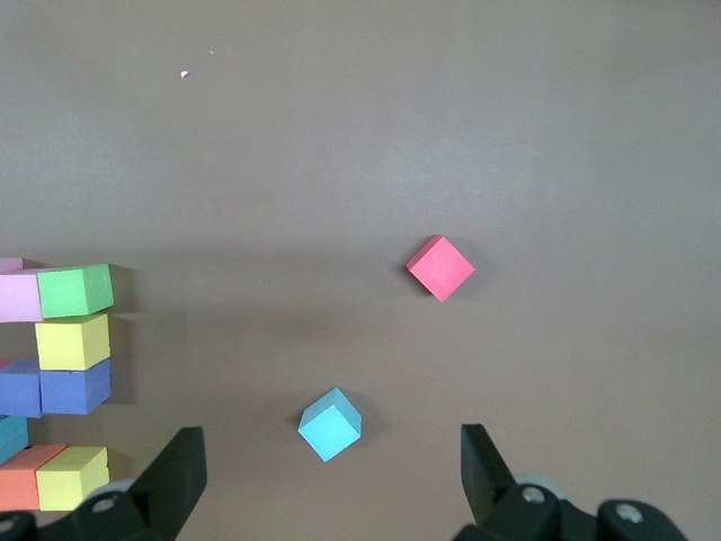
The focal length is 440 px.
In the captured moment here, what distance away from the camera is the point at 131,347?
24.44 inches

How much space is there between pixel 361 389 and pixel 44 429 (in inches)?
18.61

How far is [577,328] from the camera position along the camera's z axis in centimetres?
61.4

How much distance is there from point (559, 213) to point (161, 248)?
54.9 centimetres

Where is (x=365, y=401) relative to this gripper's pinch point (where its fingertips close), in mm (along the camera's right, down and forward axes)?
(14, 127, 465)

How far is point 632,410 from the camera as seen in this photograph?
2.068 feet

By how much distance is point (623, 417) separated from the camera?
0.63m

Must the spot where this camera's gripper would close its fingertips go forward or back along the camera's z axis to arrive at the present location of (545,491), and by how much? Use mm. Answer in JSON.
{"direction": "back", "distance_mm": 60}

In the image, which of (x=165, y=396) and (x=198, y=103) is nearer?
(x=198, y=103)

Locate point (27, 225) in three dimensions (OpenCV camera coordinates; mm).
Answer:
(-464, -64, 598)

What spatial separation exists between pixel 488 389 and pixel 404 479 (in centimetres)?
18.4

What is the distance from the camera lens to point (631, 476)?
2.114ft

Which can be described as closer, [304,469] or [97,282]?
[97,282]

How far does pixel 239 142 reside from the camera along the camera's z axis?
1.909 ft

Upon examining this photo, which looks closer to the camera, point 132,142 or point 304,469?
point 132,142

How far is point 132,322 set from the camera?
2.020 feet

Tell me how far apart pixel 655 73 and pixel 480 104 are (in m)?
0.23

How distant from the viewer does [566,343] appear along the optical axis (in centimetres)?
61.7

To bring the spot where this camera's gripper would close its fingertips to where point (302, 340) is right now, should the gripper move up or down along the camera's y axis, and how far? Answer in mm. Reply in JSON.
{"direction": "down", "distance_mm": 37}

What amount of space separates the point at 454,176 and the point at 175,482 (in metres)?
0.53

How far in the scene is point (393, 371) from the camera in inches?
24.53

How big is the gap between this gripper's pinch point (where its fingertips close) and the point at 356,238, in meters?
0.45

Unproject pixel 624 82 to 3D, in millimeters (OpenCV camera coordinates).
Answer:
(345, -250, 569)

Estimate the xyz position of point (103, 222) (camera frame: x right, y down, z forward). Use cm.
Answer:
(-35.8, -6.9, 59.7)

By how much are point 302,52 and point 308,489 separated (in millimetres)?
618
